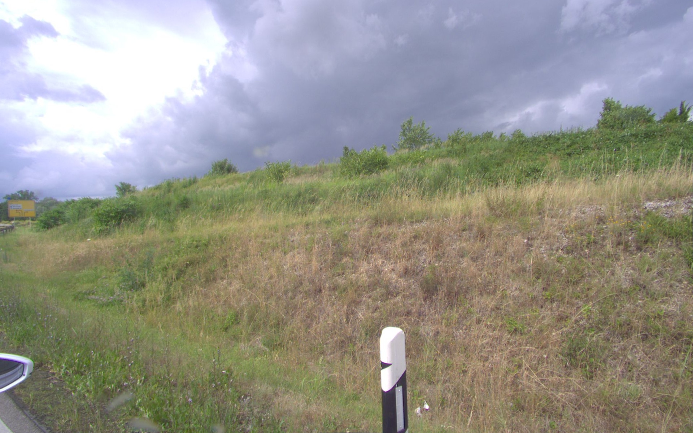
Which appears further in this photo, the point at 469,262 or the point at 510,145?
the point at 510,145

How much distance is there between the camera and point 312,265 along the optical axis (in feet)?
24.3

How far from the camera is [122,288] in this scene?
8.73 meters

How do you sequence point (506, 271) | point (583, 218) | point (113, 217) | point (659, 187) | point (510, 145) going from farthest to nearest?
point (113, 217) > point (510, 145) > point (659, 187) > point (583, 218) > point (506, 271)

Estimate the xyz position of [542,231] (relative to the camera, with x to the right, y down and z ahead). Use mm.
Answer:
(3266, 133, 5909)

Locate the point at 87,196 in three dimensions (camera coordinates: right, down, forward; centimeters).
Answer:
(-4015, -396, 5476)

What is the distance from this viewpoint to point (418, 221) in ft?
25.1

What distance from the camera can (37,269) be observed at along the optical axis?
12.5 meters

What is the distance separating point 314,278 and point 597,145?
57.6ft

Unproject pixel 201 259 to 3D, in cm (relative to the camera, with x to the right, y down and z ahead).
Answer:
(-382, 93, 928)

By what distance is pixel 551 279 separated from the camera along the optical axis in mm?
4974

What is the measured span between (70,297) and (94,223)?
857 inches

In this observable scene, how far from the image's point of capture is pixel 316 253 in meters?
7.60

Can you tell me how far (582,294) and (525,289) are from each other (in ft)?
2.23

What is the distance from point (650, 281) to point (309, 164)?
2666 centimetres

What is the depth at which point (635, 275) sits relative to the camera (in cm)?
457

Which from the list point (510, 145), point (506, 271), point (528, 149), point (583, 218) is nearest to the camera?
point (506, 271)

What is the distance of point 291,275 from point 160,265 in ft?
15.5

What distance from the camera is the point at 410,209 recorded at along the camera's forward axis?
8.45 metres

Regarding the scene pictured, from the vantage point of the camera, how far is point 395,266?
653 centimetres

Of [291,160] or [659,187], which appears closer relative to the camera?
[659,187]

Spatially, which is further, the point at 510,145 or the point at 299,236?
the point at 510,145

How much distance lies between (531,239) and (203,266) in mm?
7434
